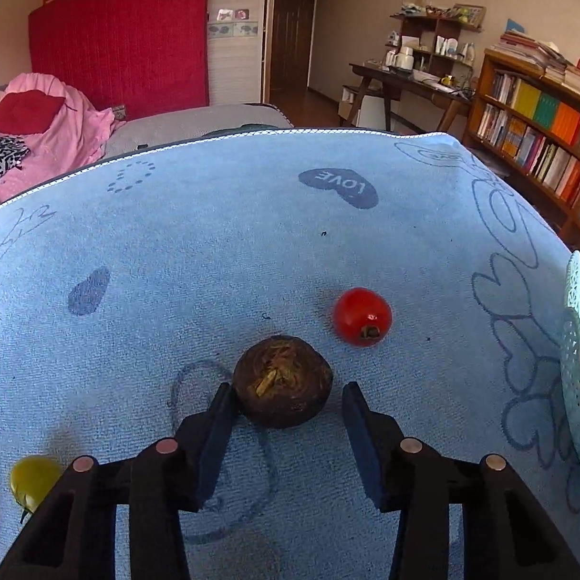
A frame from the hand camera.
Prompt: For grasp planning purposes, which is wider in reality, the red tomato near (362,317) or the dark brown round fruit near (282,382)?
1: the red tomato 2: the dark brown round fruit
Response: 2

Prompt: As the camera sees it, how much left or right, up or down, and forward or back does the dark brown round fruit near (282,382) need to travel to get to the red tomato near (362,317)?
1: right by 1.4 inches; down by 0.9 inches; forward by 0.9 inches 2: left by 1.4 inches; down by 0.9 inches; forward by 0.9 inches 3: left by 1.4 inches; up by 0.9 inches; forward by 0.9 inches 4: right by 1.4 inches; up by 0.9 inches; forward by 0.9 inches
Response: 4

